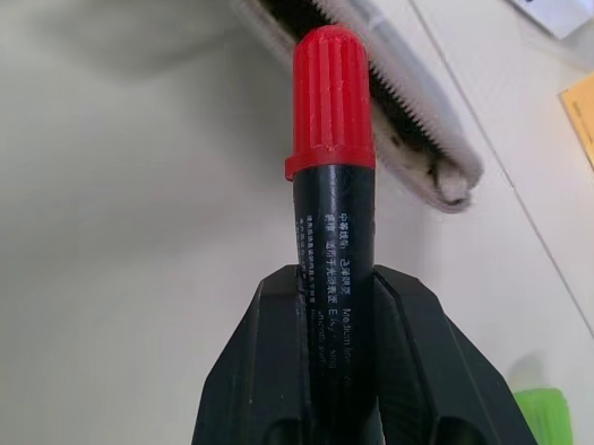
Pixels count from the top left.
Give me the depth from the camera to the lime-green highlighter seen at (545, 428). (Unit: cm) 21.3 cm
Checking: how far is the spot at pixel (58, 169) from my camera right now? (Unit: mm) 149 mm
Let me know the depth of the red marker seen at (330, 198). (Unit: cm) 8.7 cm
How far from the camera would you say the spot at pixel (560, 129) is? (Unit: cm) 32.2 cm
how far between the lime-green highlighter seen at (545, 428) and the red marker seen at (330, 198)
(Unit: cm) 20.1 cm
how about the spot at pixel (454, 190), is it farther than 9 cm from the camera yes
